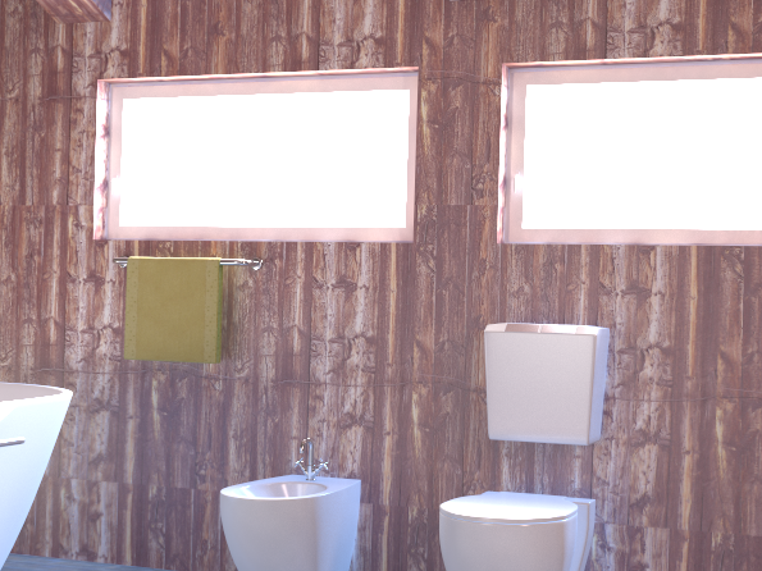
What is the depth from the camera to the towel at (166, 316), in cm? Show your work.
Edges: (172, 257), (172, 362)
Physical span parallel to the image plane ~ 36.3 cm
Span in the image = 362 - 257 = 105 px
Focal length ~ 1140 px
Distance = focal length * physical span / span in the image = 1140 * 36.3 / 105 = 394.1 cm
